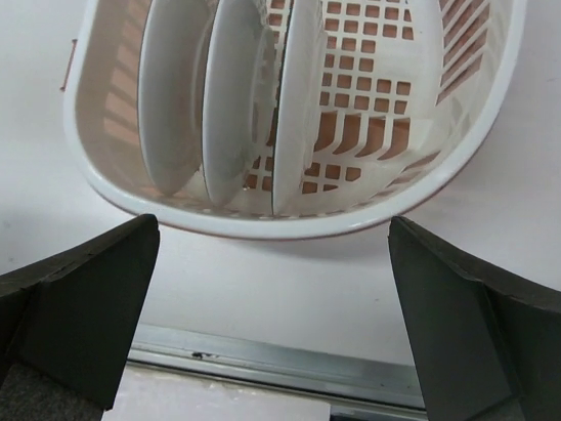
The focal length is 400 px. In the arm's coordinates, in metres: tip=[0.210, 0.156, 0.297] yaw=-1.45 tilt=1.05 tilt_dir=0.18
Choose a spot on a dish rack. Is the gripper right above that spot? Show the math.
Dish rack: pixel (425, 6)
Where the gripper would land: (299, 233)
Offset right in the image ≈ 0.129 m
Offset up in the image ≈ 0.253 m
Image right, in the arm's axes = (cos(yaw), sin(yaw)) = (cos(-1.45), sin(-1.45)) = (0.121, -0.993)
Image up, in the arm's axes = (-sin(yaw), cos(yaw)) = (0.993, 0.121)
Move = offset right × image right + offset up × image up = 0.129 × (0.121, -0.993) + 0.253 × (0.993, 0.121) = (0.267, -0.097) m
New position = tip + move = (0.210, 0.156) + (0.267, -0.097) = (0.477, 0.059) m
Distance to move = √(0.267² + (-0.097)²) = 0.284 m
Lined up (within 0.02 m)? 0.284 ≥ 0.02, so no
